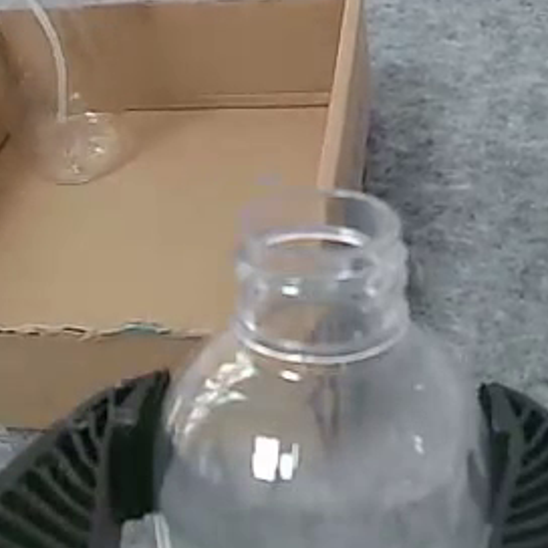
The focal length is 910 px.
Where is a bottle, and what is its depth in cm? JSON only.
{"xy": [325, 448], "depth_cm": 10.8}
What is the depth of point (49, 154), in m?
0.34
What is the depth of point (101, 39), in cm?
34.4
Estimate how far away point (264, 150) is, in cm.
34.1
